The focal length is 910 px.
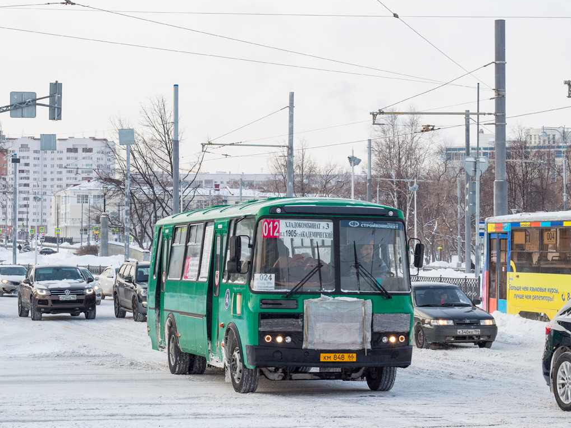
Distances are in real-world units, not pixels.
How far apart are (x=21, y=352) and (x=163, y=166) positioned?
134 ft

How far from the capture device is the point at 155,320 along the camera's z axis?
16174 mm

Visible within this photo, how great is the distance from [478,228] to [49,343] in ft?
59.1

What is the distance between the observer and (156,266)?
16.4 meters

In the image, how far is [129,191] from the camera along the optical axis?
187 ft

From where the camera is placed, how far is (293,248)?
11.6m

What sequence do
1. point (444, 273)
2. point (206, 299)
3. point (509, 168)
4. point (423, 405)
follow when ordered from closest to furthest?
point (423, 405)
point (206, 299)
point (444, 273)
point (509, 168)

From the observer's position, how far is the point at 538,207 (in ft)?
224

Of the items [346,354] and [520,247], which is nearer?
[346,354]

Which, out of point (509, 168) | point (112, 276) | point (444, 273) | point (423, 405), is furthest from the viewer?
point (509, 168)

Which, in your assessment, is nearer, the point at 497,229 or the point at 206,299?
the point at 206,299

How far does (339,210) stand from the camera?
11853 millimetres

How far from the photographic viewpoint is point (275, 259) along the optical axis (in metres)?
11.5

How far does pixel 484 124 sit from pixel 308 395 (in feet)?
55.1

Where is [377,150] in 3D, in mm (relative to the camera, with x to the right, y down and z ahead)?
(7778, -5360, 76638)

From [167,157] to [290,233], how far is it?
47.6m

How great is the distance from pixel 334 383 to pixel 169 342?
124 inches

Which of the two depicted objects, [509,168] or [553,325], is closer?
[553,325]

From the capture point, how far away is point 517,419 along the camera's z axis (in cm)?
964

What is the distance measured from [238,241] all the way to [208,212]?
9.15 ft

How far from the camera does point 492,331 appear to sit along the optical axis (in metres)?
18.8

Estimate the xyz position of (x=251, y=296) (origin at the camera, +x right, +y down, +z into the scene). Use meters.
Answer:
(-0.42, 1.03, 11.37)

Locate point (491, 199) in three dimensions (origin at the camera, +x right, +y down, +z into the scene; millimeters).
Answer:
(17093, -1211, 75024)
